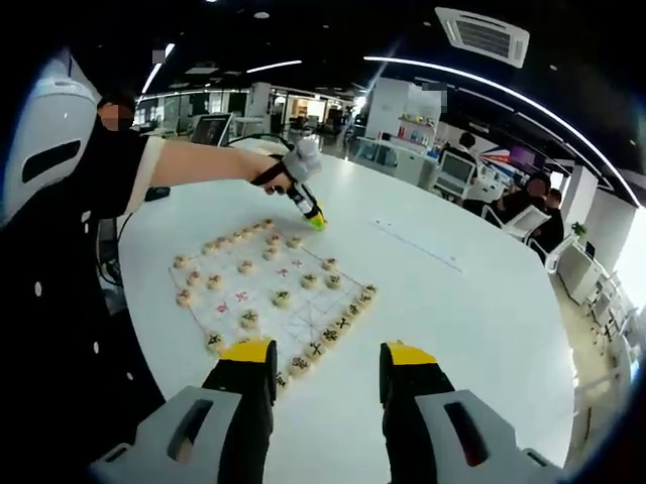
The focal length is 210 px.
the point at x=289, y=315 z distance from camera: 11 inches.
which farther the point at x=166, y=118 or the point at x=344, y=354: The point at x=166, y=118.
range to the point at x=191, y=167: 11 inches.
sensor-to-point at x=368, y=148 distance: 154 inches.
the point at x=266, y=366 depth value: 3 inches.
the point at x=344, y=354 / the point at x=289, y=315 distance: 4 inches.
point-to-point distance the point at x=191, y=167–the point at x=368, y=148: 164 inches.
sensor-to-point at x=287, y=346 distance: 10 inches.
